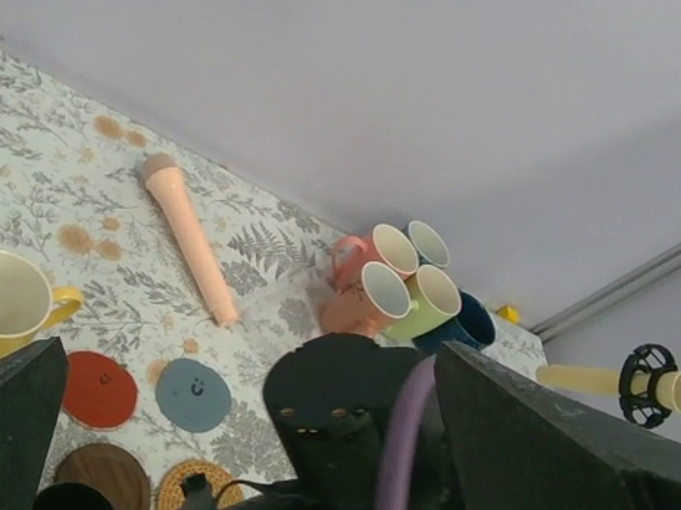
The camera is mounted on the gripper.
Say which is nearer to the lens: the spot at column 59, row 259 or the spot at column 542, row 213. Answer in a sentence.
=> The spot at column 59, row 259 and the spot at column 542, row 213 differ in depth, and the closer of them is the spot at column 59, row 259.
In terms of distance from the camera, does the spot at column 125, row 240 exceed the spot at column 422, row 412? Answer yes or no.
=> yes
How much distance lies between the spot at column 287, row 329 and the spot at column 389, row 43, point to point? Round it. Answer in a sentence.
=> The distance from the spot at column 287, row 329 to the spot at column 389, row 43 is 38 cm.
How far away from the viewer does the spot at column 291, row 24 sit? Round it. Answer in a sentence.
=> The camera sees the spot at column 291, row 24 at a depth of 78 cm.
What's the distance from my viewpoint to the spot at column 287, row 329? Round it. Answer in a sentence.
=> The image puts the spot at column 287, row 329 at a depth of 81 cm.
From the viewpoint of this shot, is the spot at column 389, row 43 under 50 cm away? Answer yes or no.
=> no
